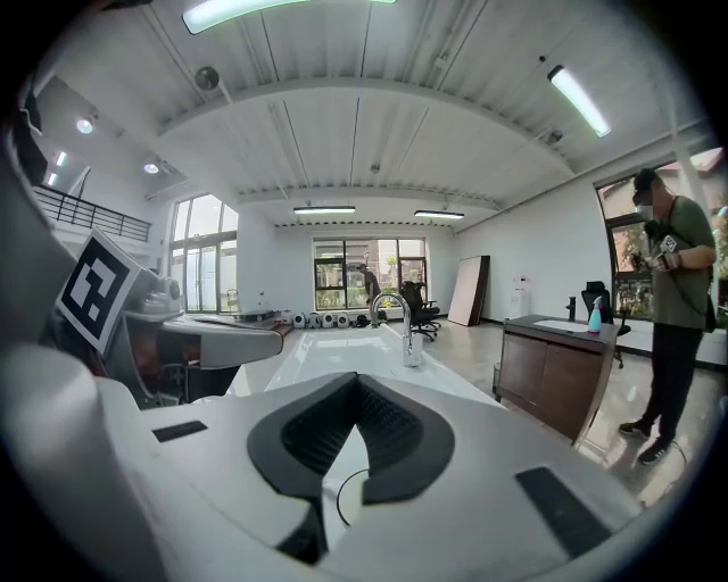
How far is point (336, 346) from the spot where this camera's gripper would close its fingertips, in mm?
769

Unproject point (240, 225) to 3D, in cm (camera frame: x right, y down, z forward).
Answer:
(-334.6, -176.4, 394.8)

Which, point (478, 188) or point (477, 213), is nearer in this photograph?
point (478, 188)

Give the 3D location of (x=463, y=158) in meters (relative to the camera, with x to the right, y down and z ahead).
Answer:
(1.336, -1.754, 1.759)

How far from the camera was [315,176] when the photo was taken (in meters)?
2.222

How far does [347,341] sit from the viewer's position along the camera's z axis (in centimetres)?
88.6

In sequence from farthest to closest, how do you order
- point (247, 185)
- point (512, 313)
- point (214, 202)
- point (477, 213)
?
point (214, 202) → point (477, 213) → point (512, 313) → point (247, 185)

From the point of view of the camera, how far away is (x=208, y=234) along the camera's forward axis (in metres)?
4.125

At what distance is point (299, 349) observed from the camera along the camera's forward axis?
718 millimetres

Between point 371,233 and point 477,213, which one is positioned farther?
point 371,233

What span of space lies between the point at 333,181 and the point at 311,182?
355 mm

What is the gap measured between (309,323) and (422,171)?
386.4cm

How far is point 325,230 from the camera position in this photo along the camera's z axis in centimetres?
422.5

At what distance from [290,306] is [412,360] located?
4219 millimetres

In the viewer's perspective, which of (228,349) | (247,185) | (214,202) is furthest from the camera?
(214,202)

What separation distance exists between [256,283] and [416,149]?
4.443 meters

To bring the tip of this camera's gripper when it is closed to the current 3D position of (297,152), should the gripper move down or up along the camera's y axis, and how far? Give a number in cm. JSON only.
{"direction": "up", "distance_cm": 172.2}

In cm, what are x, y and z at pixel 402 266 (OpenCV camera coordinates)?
(107.6, -65.1, 464.5)

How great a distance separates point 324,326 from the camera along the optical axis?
4.071m

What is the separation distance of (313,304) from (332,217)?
2.178m

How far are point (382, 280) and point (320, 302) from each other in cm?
178.3

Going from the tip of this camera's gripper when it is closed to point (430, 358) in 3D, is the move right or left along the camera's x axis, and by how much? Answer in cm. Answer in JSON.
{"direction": "right", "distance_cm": 21.8}

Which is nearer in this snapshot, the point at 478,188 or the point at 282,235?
the point at 478,188

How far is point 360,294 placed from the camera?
457.2 centimetres

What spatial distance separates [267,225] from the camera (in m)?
3.912

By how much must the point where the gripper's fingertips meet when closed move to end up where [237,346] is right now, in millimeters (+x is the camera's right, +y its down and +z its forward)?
(-94, -8, 10)

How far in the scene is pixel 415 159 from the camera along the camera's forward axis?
1905mm
